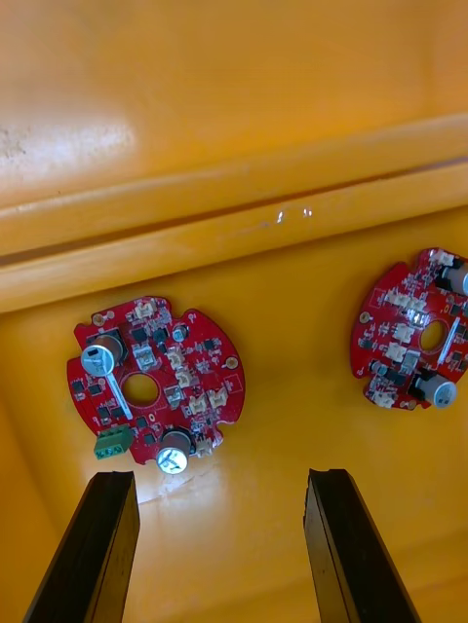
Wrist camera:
Q: Give me the range from the camera to pixel (123, 238).
A: It's roughly 5.0 in from the lens.
Q: Give me the range from the camera to pixel (313, 318).
A: It's roughly 8.3 in from the lens.
Q: Give me the range from the camera to pixel (379, 143).
A: It's roughly 5.1 in from the lens.
Q: Give me the range from the camera to pixel (406, 78).
A: It's roughly 7.4 in from the lens.
Q: Give me the range from the camera to pixel (431, 515).
A: It's roughly 10.0 in from the lens.
Q: Give me the range from the camera to pixel (385, 423).
A: It's roughly 9.1 in from the lens.
